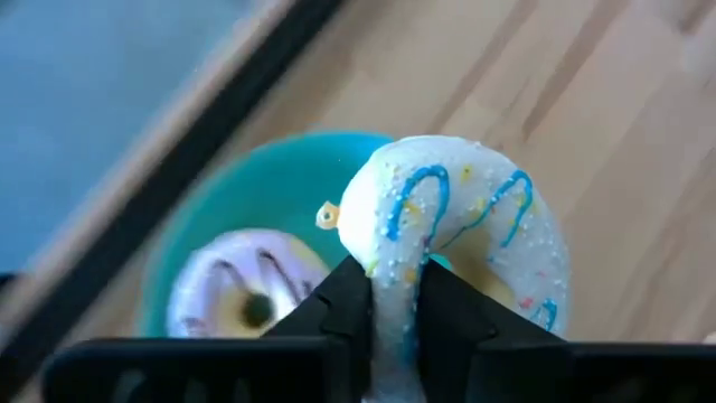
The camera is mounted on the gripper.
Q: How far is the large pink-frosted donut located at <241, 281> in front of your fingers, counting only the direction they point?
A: 4.8 centimetres
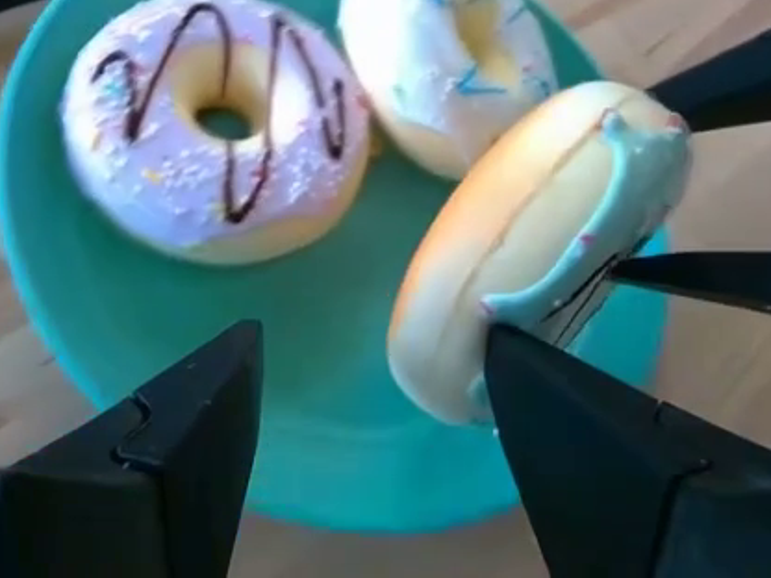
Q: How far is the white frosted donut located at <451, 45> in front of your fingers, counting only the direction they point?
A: 7.9 centimetres
